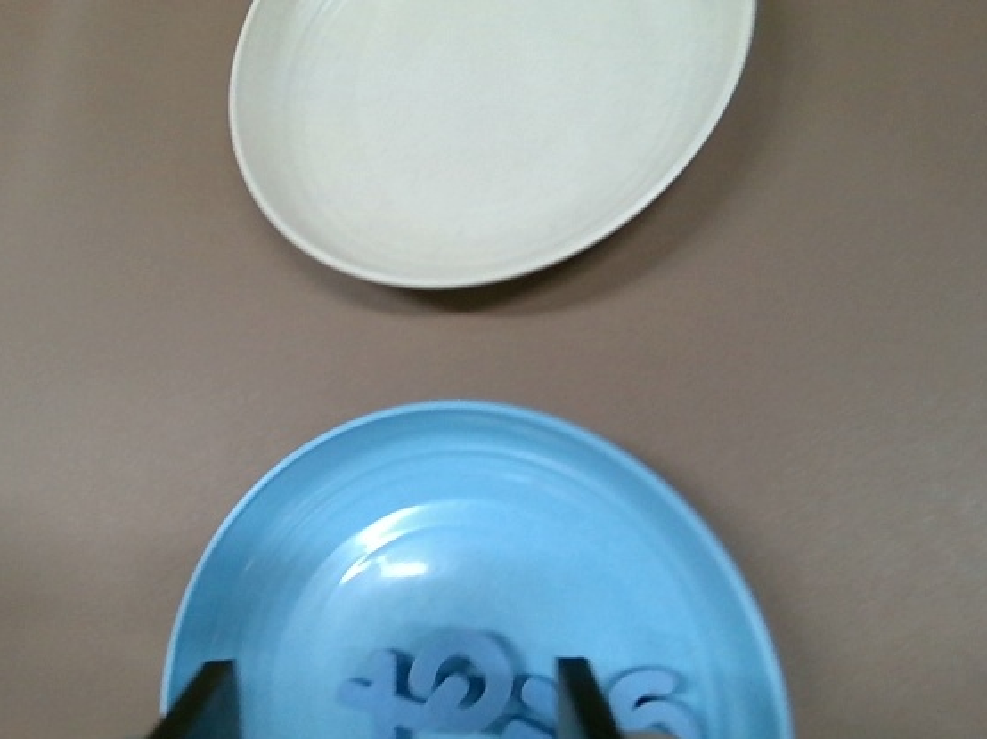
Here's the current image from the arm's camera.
Compared with the fingertips, the plate at (432, 143) sits off to the side by 8 mm right.
In the wrist view, the vertical jog that puts the tool tip in line with the plate at (432, 143) is 163 mm up.
Projected onto the approach axis, the distance from the fingertips to the plate at (432, 143) comes to 139 mm.
